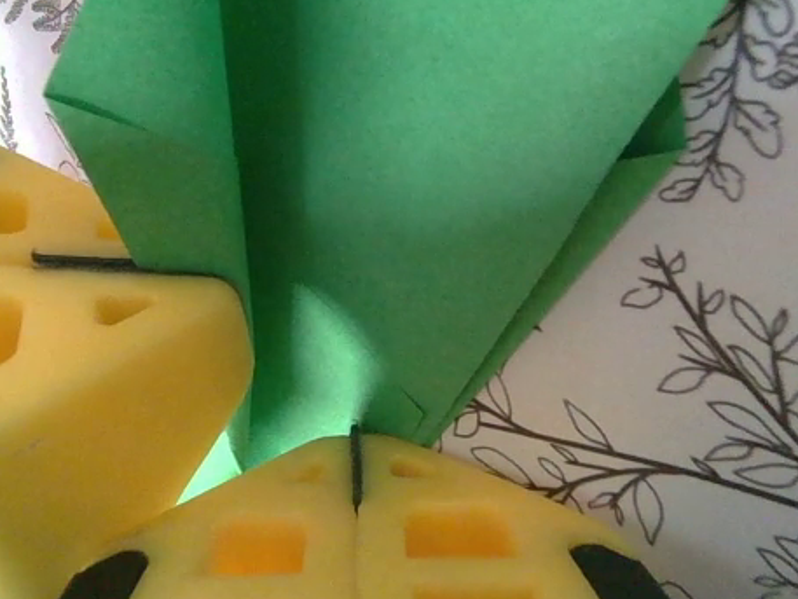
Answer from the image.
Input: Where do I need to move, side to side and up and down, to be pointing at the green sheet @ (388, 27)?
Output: Right: 0 cm, up: 6 cm
